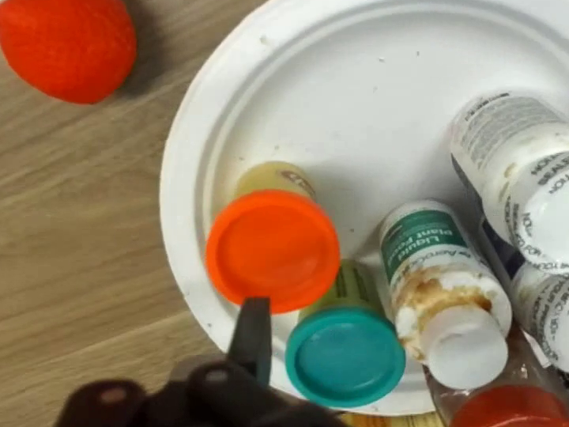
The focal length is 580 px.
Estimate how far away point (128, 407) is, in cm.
10.3
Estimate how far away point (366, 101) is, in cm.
24.5
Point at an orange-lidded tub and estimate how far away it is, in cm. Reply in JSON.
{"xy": [273, 251], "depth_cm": 21.7}
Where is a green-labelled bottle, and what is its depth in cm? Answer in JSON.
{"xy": [435, 267], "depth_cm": 21.5}
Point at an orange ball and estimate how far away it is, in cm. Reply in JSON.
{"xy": [66, 39], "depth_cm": 19.1}
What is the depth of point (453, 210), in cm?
26.7
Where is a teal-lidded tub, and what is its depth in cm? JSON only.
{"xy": [346, 357], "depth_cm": 23.6}
